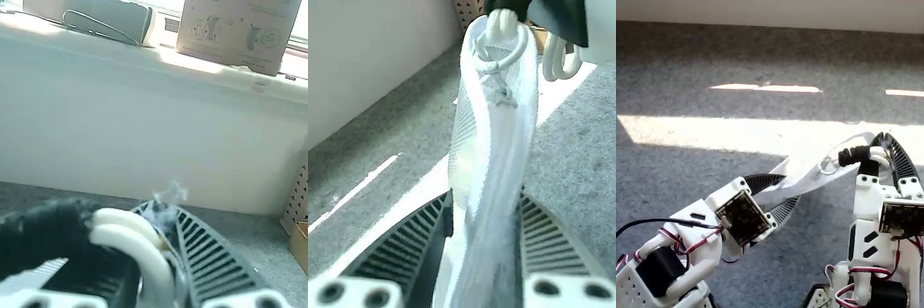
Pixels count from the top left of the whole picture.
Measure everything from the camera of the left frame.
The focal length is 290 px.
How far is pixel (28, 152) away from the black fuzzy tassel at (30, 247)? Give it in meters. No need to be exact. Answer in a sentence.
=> The real-world distance between pixel (28, 152) and the black fuzzy tassel at (30, 247) is approximately 0.46 m.
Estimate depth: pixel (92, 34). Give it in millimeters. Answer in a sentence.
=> Pixel (92, 34) lies at roughly 411 mm from the camera.
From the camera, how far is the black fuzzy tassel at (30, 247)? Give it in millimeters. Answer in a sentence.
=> In camera coordinates, the black fuzzy tassel at (30, 247) has a depth of 88 mm.
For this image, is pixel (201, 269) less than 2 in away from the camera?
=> No
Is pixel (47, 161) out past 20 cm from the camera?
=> Yes
